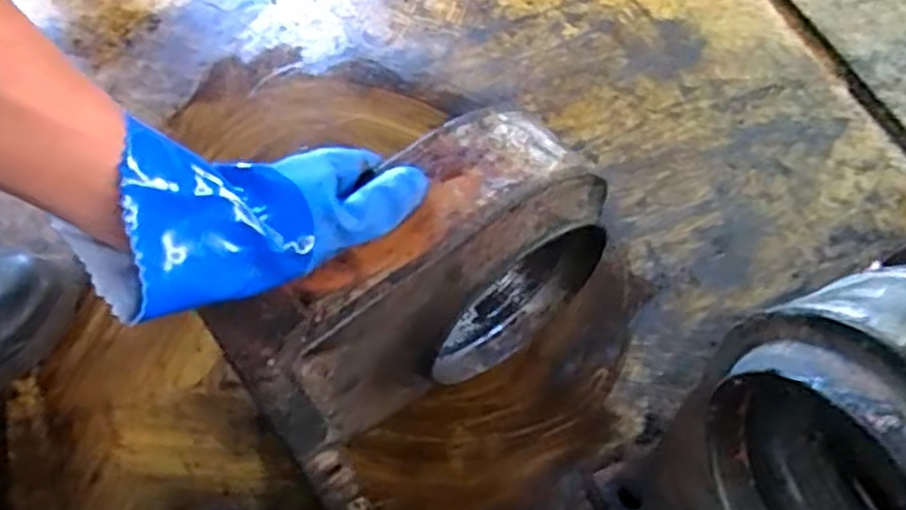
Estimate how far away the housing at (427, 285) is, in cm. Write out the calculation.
Endpoints: (247, 391), (589, 162)
Real size ~ 31.1 cm
Apparent size = sqrt((589 - 247)**2 + (391 - 162)**2) = 412 px
Focal length ~ 720 px
Distance from the camera = focal length * real size / apparent size = 720 * 31.1 / 412 = 54.3 cm
